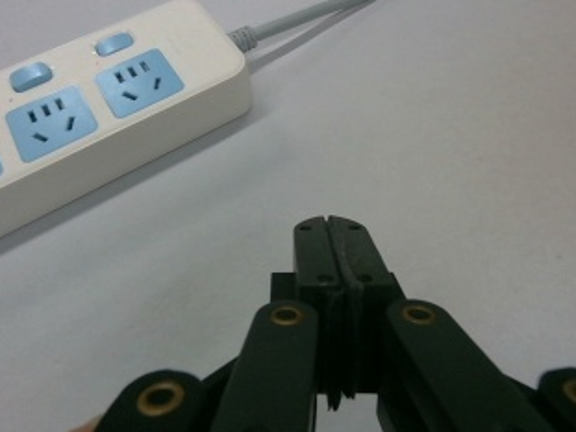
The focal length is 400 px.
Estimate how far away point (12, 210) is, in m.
0.174
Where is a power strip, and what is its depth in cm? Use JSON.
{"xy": [41, 119], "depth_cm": 17.8}
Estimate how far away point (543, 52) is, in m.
0.232
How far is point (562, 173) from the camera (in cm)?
19.5
